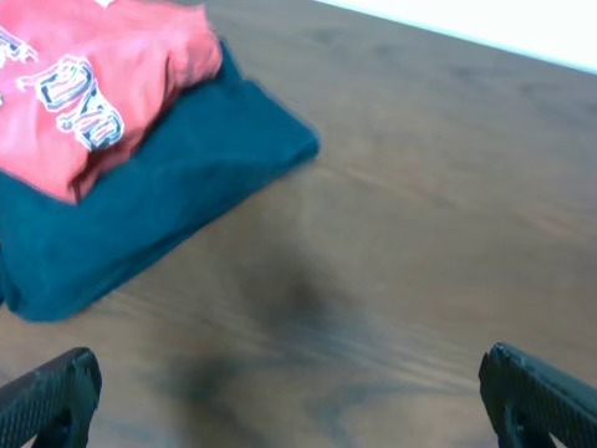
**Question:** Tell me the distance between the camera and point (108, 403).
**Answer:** The camera depth at point (108, 403) is 10.1 inches.

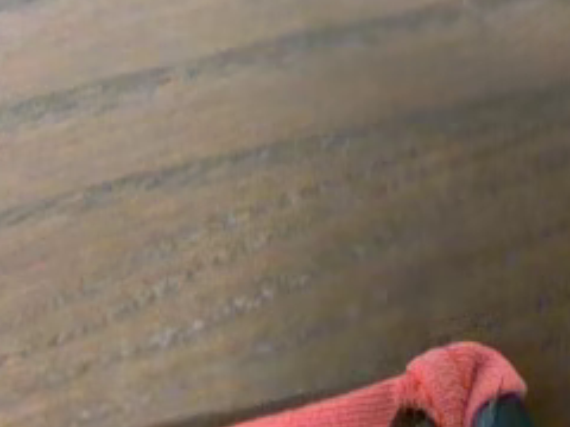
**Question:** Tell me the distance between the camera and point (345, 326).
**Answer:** The camera depth at point (345, 326) is 4.2 inches.

